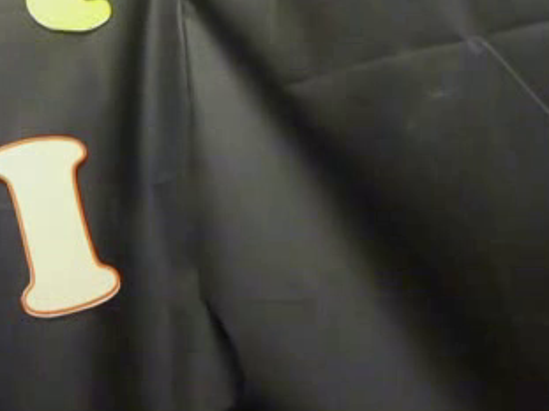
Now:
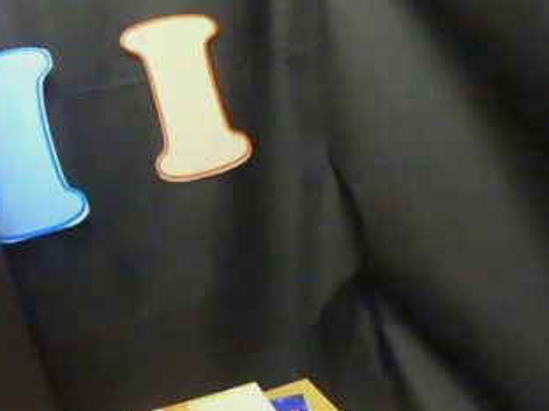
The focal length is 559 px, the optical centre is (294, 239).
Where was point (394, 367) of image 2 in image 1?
out of view
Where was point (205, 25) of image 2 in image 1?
[73, 149]
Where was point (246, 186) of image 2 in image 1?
[114, 321]
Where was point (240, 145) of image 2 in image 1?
[108, 279]
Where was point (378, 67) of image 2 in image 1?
[247, 193]
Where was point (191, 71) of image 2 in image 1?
[58, 198]
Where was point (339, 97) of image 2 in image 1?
[207, 224]
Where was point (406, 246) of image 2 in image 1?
[283, 375]
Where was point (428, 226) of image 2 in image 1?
[304, 355]
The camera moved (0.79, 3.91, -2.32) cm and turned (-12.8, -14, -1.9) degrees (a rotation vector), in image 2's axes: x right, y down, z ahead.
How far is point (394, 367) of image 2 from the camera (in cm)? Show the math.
Match in image 1: out of view, so can't triangulate
Depth by eye ≈ 101.8 cm
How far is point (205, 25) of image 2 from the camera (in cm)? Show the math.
Match in image 1: (73, 149)
Lens distortion: too large to triangulate
Depth by eye ≈ 90.2 cm
